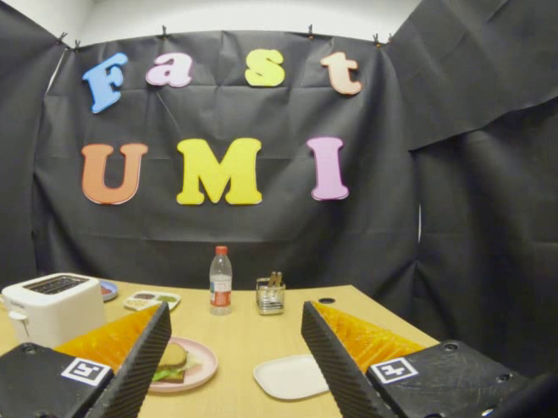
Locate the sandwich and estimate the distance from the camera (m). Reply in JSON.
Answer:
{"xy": [172, 364], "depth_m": 0.375}

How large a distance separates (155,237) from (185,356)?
730 mm

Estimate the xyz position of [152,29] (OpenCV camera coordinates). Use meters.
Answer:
(-0.718, -1.217, 1.137)

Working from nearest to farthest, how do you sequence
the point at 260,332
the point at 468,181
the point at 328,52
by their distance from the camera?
1. the point at 260,332
2. the point at 468,181
3. the point at 328,52

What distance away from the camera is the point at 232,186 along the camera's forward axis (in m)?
1.11

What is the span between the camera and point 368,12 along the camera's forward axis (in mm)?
1362

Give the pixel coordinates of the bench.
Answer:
(237, 408)

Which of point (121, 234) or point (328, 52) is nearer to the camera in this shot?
point (121, 234)

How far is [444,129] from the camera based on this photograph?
34.66 inches

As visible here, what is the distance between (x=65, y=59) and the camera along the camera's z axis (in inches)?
36.00

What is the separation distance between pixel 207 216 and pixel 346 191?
59.5 centimetres

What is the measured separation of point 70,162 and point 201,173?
24.84 inches

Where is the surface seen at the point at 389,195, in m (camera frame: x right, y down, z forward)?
(0.491, -0.056, 1.133)

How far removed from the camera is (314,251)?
1.14 meters

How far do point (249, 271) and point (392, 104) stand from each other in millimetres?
1093

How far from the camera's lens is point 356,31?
1.29m

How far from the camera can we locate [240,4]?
4.223 ft

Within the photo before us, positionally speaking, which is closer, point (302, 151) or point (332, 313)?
point (332, 313)

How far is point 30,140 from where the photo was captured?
81.7cm
